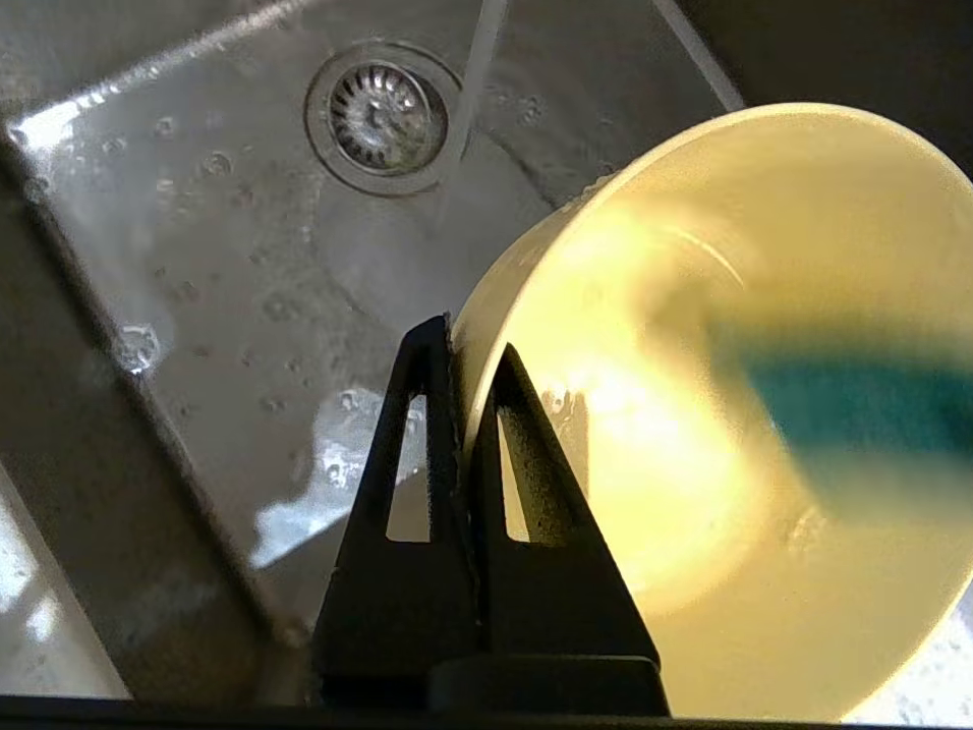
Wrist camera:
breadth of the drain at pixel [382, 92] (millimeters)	97
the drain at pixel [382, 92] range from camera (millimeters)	458
